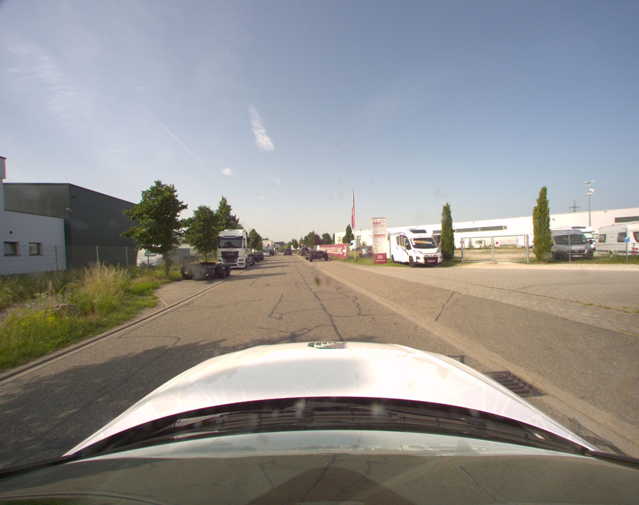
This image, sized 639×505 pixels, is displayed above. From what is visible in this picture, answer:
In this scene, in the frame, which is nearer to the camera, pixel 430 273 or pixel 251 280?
pixel 430 273

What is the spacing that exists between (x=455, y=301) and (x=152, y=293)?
11.3 meters

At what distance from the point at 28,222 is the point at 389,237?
31.0 m

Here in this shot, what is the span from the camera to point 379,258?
68.5 ft

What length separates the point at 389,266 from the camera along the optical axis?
18241mm

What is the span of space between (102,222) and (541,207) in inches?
1647

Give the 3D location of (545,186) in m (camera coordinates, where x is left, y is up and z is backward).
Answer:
(-15.42, 4.47, -16.63)

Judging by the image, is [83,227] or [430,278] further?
[83,227]

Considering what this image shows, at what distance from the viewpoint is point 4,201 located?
18.4 meters

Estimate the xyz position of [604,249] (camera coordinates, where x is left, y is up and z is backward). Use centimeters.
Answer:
(-2176, 15, -1852)

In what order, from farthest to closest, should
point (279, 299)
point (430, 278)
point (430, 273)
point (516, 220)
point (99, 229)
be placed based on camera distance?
point (516, 220)
point (99, 229)
point (430, 273)
point (430, 278)
point (279, 299)

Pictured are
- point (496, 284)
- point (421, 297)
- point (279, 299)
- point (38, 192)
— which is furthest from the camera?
point (38, 192)

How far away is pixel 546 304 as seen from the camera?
5527 mm

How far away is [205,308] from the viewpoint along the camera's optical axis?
7.02 meters

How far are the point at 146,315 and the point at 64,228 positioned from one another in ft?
88.1

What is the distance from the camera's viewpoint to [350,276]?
13657mm

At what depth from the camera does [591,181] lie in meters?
30.3

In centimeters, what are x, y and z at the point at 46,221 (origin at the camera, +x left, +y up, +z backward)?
(2504, 267, -2160)

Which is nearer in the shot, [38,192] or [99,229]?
[38,192]

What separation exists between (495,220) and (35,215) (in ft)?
292

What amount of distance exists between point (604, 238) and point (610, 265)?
8031 millimetres

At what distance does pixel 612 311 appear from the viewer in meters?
4.72

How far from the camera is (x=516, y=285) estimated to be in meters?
8.09
